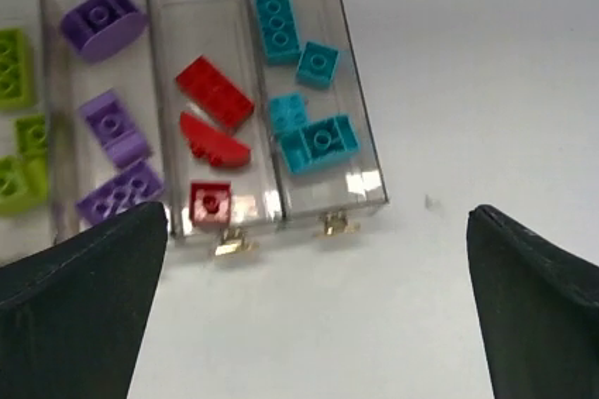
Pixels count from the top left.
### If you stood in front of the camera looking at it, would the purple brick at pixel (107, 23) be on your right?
yes

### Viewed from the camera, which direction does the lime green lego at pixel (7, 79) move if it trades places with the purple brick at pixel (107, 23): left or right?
right

